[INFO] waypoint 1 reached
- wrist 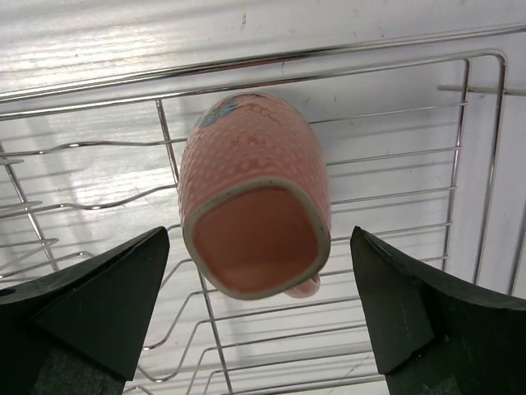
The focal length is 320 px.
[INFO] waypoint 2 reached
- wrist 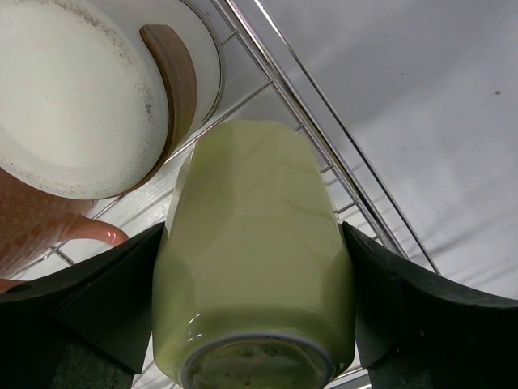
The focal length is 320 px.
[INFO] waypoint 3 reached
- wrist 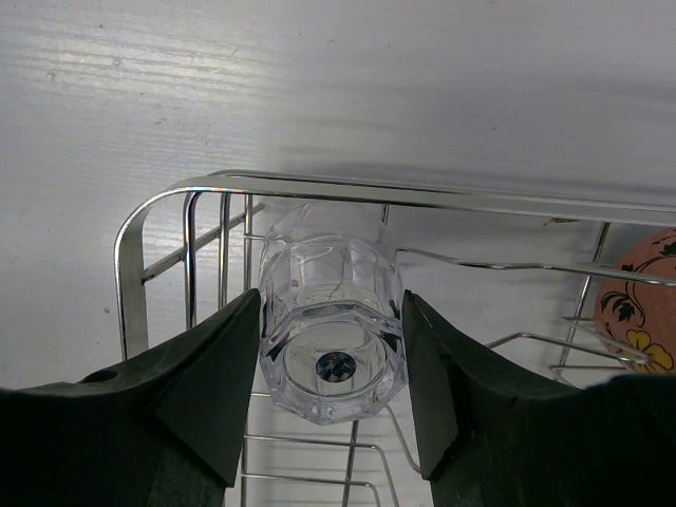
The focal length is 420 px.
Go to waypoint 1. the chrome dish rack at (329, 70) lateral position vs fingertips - 4.5 centimetres to the right
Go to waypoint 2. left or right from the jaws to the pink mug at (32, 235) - Left
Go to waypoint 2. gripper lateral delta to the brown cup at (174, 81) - 2.3 centimetres to the left
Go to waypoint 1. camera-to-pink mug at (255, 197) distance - 11.2 centimetres
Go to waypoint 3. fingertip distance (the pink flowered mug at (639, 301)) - 14.0 centimetres
